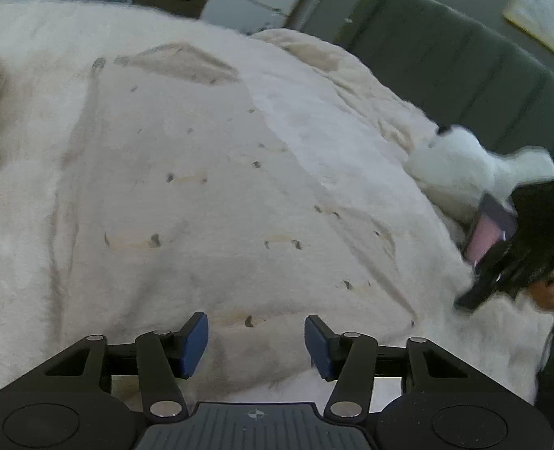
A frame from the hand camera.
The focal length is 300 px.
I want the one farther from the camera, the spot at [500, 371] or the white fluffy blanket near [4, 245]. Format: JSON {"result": "spot at [500, 371]"}
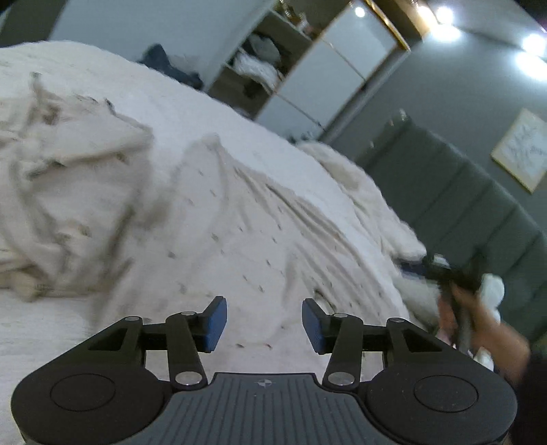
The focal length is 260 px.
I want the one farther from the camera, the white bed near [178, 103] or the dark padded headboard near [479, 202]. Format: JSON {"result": "dark padded headboard"}
